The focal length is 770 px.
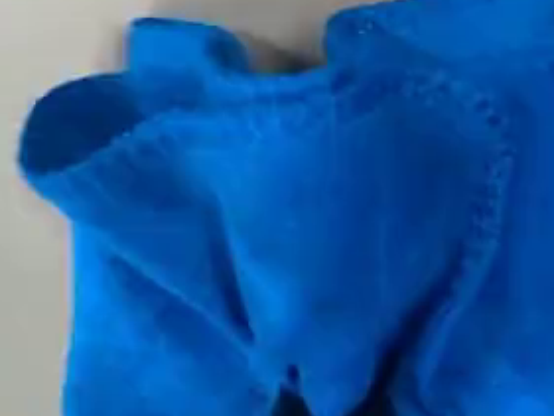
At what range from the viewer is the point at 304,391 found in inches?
5.80

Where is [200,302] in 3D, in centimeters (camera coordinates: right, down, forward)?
(-1.5, 1.8, 15.6)

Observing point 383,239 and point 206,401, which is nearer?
point 383,239

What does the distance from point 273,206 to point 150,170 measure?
0.083 ft

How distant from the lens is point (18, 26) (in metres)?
0.171

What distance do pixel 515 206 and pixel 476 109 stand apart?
21 millimetres

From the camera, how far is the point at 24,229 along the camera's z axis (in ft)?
0.594

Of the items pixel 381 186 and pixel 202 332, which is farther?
pixel 202 332

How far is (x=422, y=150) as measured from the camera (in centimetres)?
14.1

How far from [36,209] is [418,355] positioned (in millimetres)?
91

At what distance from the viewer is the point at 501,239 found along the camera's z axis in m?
0.145

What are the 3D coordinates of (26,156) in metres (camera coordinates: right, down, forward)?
(-0.047, -0.010, 0.151)

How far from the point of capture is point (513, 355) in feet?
0.491

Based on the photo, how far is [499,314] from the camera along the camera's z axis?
148 mm

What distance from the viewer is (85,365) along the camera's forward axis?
172mm

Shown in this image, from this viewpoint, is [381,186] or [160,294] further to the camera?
[160,294]

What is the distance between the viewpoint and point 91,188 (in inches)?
5.97

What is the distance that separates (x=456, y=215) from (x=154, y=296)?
0.065 metres

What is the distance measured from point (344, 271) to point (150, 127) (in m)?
0.046

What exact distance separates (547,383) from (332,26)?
82mm

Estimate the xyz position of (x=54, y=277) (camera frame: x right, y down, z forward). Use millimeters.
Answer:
(-49, 15, 181)
